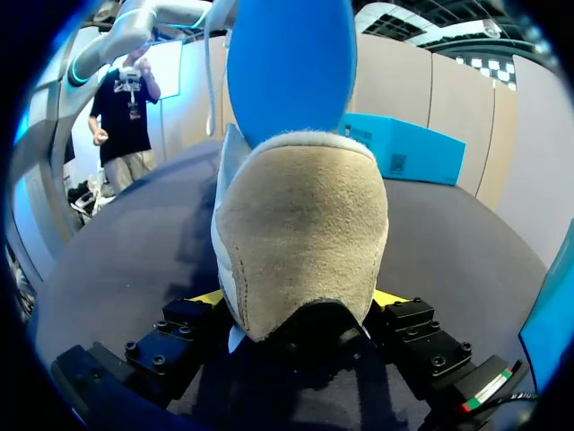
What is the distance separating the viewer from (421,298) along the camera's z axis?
0.438 ft

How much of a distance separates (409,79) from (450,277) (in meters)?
2.04

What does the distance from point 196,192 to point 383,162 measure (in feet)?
1.28

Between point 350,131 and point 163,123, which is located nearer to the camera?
point 350,131

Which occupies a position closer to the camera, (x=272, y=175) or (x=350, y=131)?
(x=272, y=175)

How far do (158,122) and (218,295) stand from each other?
7.556ft

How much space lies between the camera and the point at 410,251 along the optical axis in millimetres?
188

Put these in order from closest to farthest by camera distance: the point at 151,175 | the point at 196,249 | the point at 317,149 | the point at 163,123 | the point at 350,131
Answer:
the point at 317,149 < the point at 196,249 < the point at 151,175 < the point at 350,131 < the point at 163,123

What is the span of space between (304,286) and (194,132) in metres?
2.18

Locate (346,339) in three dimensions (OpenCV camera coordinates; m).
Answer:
(0.018, 0.046, 0.061)

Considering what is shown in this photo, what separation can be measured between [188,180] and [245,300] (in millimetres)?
369

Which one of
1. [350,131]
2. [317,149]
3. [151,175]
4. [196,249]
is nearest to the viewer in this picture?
[317,149]

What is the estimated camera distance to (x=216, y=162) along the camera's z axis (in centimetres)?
46.6

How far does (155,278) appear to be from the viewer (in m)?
0.14

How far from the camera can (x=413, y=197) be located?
32.4 cm

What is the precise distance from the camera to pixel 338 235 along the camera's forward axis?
6.6 cm

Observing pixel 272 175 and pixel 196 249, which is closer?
pixel 272 175

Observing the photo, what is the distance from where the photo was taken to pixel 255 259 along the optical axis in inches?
2.59

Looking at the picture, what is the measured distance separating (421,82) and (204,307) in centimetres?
222.1

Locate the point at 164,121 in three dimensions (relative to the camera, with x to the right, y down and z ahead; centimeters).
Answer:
(-147.0, -107.8, 145.2)

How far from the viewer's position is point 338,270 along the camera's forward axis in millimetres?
67

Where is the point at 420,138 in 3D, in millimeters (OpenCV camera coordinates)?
(284, -194, 349)

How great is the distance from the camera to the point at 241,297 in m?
0.07
